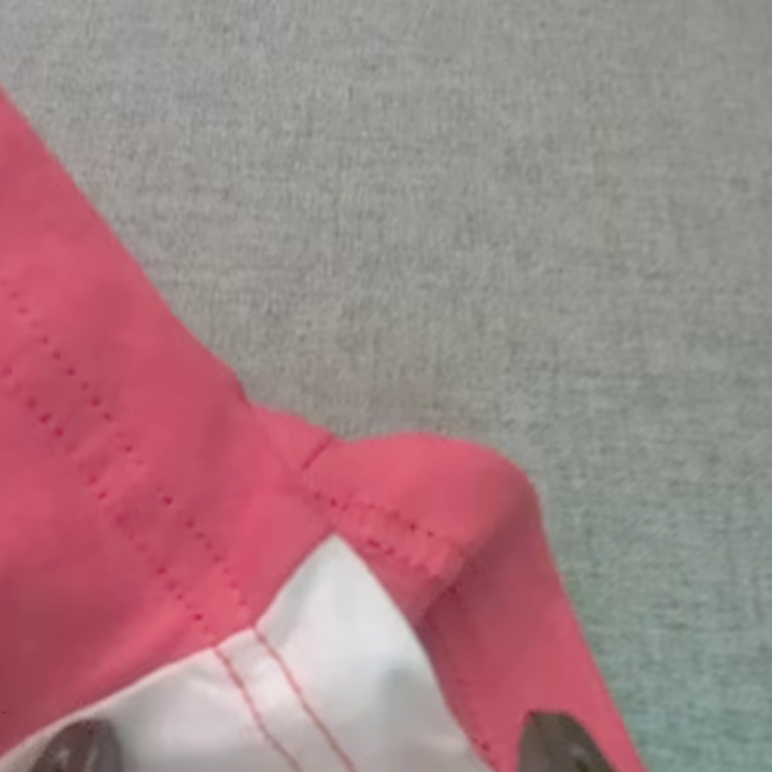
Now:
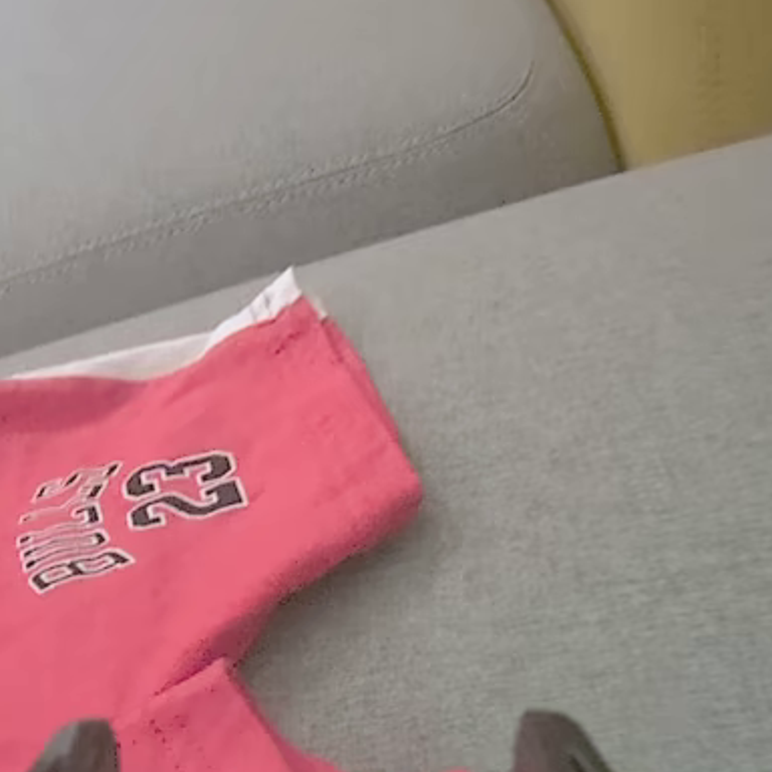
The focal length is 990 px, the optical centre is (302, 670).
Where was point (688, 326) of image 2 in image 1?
[733, 20]
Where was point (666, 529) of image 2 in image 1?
[654, 305]
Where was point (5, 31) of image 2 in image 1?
out of view
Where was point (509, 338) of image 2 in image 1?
out of view
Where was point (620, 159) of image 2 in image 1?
out of view
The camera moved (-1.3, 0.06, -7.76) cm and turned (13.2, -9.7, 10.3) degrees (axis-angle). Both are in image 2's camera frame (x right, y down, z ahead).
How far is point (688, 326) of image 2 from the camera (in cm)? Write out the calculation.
In image 1: (733, 20)
Lens distortion: too large to triangulate
Estimated depth ≈ 26.6 cm
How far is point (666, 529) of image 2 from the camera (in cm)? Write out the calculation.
In image 1: (654, 305)
Lens distortion: small
With the camera's turn undone = (654, 305) rotated by (-13.2, 9.7, -10.3) degrees = (772, 460)
Parallax in x = 772 − 666 = 106 px
Pixels from centre = 772 − 302 = 470 px
Depth = (focal length × move right − pixels from centre × move ahead) / parallax = (990 × (-1.3) − 470 × (-7.76)) / 106 = (-1287 − (-3647.2)) / 106 = 2360.2 / 106 = 22.3 cm
